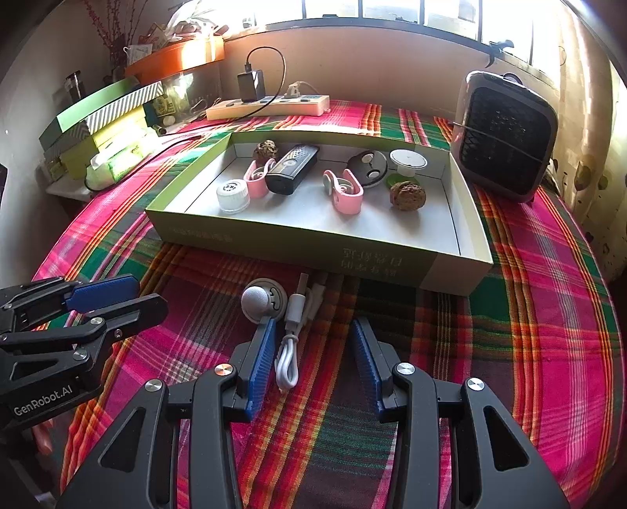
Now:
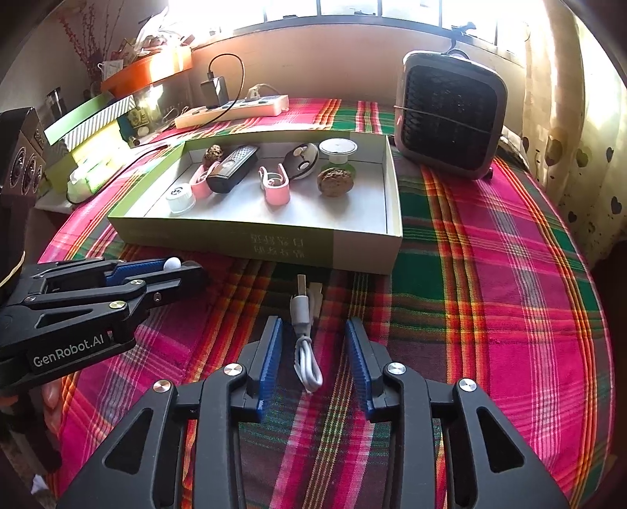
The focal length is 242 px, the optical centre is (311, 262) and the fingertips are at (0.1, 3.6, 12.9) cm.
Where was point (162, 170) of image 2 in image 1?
[206, 162]
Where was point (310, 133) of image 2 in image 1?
[369, 139]
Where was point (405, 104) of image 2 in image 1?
[467, 123]
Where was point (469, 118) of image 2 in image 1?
[523, 143]
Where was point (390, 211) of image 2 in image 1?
[466, 232]
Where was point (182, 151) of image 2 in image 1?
[228, 143]
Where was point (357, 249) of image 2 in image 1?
[450, 272]
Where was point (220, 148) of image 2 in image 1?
[275, 144]
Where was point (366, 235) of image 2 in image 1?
[461, 259]
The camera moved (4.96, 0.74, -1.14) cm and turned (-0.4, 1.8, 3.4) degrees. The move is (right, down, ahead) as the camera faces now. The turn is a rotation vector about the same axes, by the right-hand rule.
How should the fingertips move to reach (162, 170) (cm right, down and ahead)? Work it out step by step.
Same point in image 1: (206, 162)
Lens distortion: too large to triangulate
Depth ~ 22.0 cm
Right of the camera ~ -16.9 cm
Down from the camera ~ -10.4 cm
From the fingertips = (right, down, depth) - fingertips = (-16.9, -10.4, 22.0) - (0.1, 3.6, 12.9) = (-17.0, -14.0, 9.1) cm
Between the fingers? no
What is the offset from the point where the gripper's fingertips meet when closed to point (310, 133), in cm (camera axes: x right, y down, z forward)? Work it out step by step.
Same point in image 1: (369, 139)
Lens distortion: too large to triangulate
Depth ~ 22.2 cm
Right of the camera ~ -0.1 cm
Down from the camera ~ -13.3 cm
From the fingertips = (right, down, depth) - fingertips = (-0.1, -13.3, 22.2) - (0.1, 3.6, 12.9) = (-0.2, -16.9, 9.3) cm
Between the fingers? no
